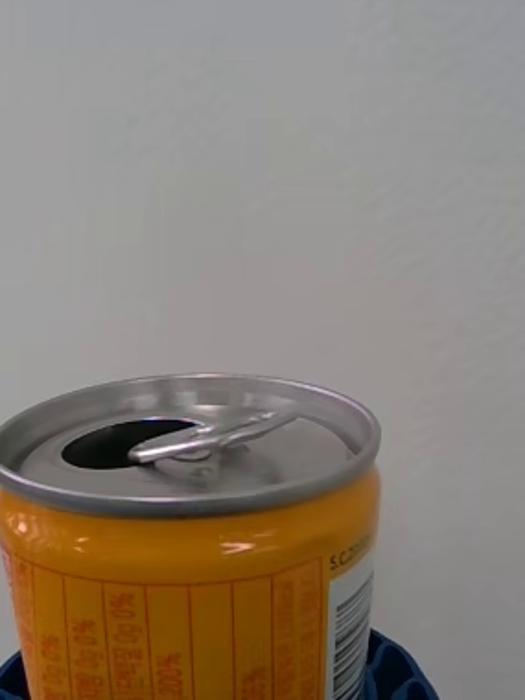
1. For this image, determine the depth of the surface at 65,242. A rough figure will do.
Roughly 23 centimetres
2. Please tell me the depth of the surface at 487,647 as seen from the camera. A rough figure will do.
Roughly 22 centimetres
3. Camera distance of the surface at 435,157? A rough figure will do.
Roughly 18 centimetres
4. Quick sanity check: the surface at 87,299 more than 60 centimetres out from the camera? Yes or no?
No
